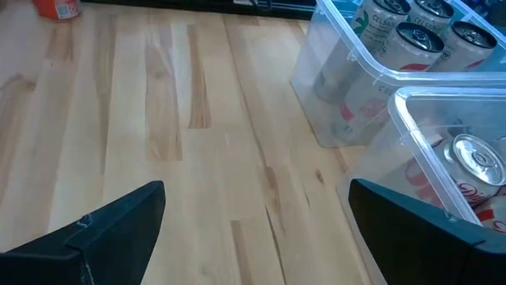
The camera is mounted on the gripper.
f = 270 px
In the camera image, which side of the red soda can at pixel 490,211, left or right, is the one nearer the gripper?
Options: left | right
left
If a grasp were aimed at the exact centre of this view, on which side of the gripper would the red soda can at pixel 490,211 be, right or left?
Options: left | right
right
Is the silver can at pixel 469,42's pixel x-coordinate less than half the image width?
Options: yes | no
no
